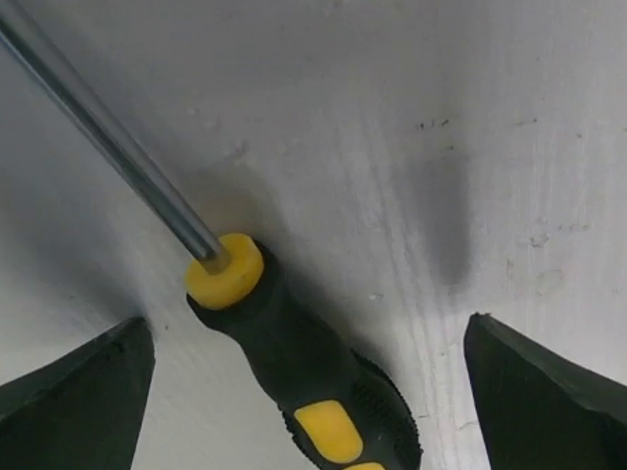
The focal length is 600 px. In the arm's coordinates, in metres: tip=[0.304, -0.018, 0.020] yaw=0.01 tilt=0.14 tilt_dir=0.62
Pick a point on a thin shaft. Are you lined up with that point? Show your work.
Thin shaft: pixel (59, 81)
Spot straight below the gripper: (309, 319)
Gap right in the picture ≈ -0.040 m
Gap up in the picture ≈ 0.068 m
Picture right, in the arm's axes = (cos(yaw), sin(yaw)) = (cos(0.01), sin(0.01)) = (1.000, 0.010)
Picture up, in the arm's axes = (-sin(yaw), cos(yaw)) = (-0.010, 1.000)
Move = gap right × picture right + gap up × picture up = -0.040 × (1.000, 0.010) + 0.068 × (-0.010, 1.000) = (-0.041, 0.068) m
Target = tip + move = (0.304, -0.018) + (-0.041, 0.068) = (0.263, 0.050) m
Length of the move = √((-0.041)² + 0.068²) = 0.079 m
Lined up (within 0.02 m)? 0.079 ≥ 0.02, so no
